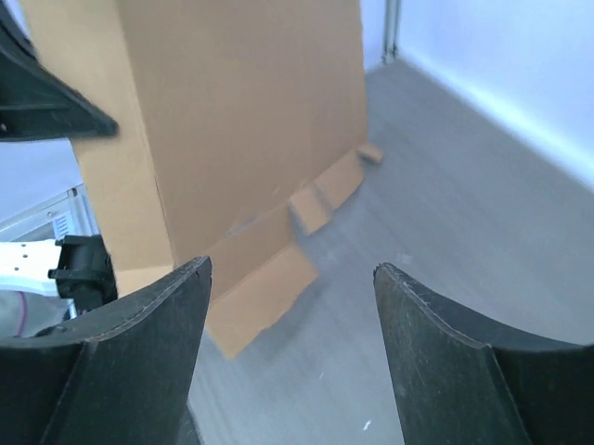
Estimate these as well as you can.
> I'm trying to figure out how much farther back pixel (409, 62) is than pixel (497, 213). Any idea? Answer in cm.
25.1
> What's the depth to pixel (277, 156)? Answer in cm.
44.5
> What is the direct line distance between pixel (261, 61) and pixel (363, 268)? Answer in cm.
33.2
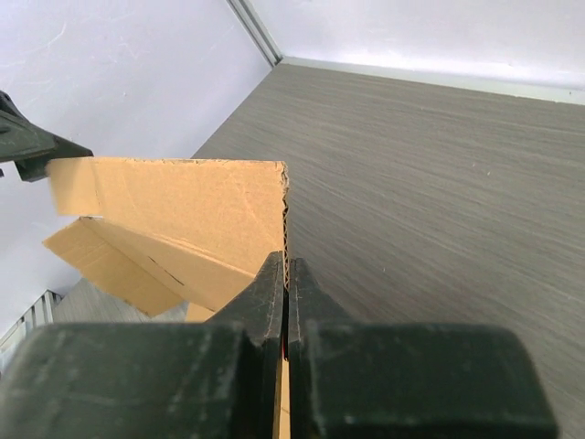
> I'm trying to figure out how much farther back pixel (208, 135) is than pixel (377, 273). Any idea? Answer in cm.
43.7
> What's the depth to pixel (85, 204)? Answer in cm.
32.9
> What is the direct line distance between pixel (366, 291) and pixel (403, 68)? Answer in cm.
37.8
